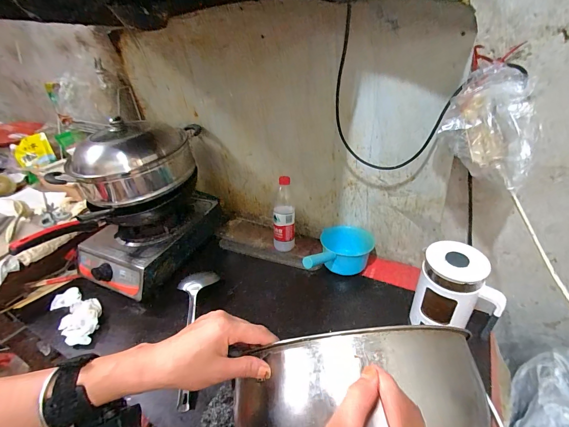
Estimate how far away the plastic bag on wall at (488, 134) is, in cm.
50.1
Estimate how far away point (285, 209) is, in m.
0.824
